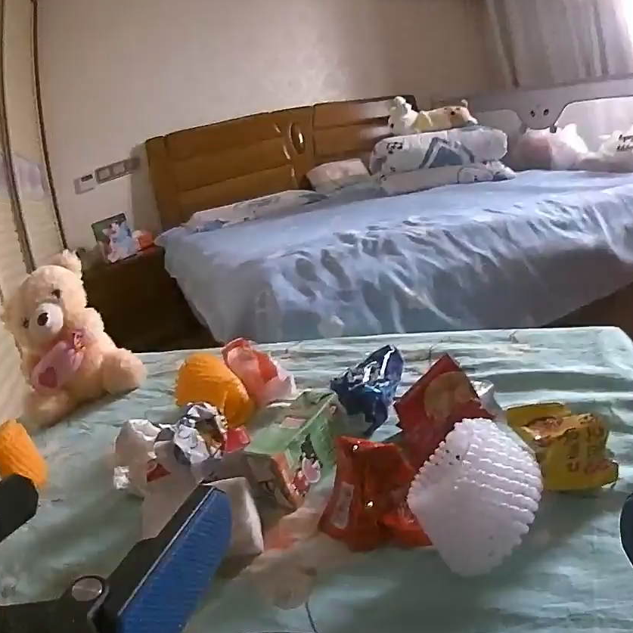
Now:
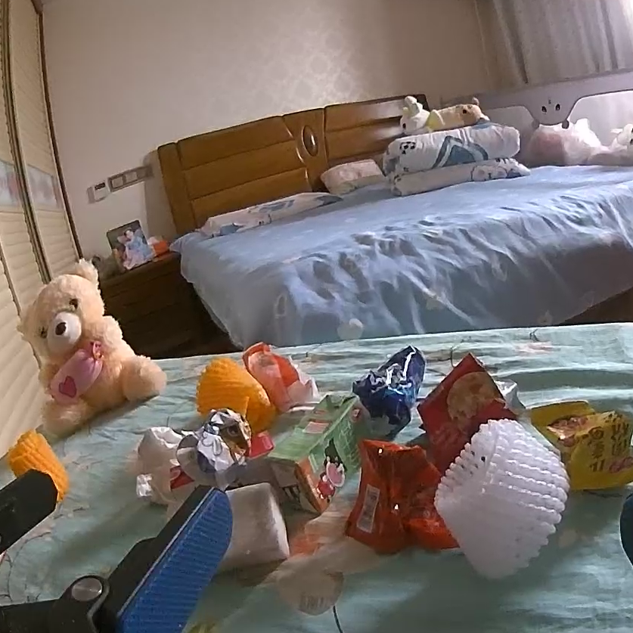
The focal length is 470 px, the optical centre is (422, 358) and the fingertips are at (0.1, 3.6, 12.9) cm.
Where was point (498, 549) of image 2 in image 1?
[471, 547]
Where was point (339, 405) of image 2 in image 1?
[316, 402]
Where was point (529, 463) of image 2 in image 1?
[503, 463]
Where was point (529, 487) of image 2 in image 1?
[502, 486]
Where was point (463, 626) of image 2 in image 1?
[436, 623]
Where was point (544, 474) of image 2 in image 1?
[518, 473]
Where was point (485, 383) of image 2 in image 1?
[461, 383]
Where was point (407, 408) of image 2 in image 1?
[384, 406]
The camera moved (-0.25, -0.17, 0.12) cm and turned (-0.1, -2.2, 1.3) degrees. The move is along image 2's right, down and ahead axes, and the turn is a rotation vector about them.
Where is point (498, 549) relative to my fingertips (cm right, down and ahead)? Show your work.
Same point in image 1: (471, 547)
Lens distortion: too large to triangulate
Depth: about 19.9 cm
Right of the camera: about 3.5 cm
Down from the camera: about 8.7 cm
From the fingertips = (right, down, depth) - fingertips = (3.5, 8.7, 19.9) - (0.1, 3.6, 12.9) = (3.4, 5.1, 7.0) cm
Between the fingers? no
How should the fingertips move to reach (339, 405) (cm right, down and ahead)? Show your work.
Same point in image 1: (316, 402)
Lens distortion: small
Corrected for the turn = (316, 402) rotated by (0.1, 2.2, -1.3) degrees = (336, 403)
Shift in x = 336 - 339 = -3 px, too small to triangulate
Depth: about 33.8 cm
Right of the camera: about -6.1 cm
Down from the camera: about 3.5 cm
From the fingertips = (right, down, depth) - fingertips = (-6.1, 3.5, 33.8) - (0.1, 3.6, 12.9) = (-6.2, -0.1, 20.9) cm
Between the fingers? no
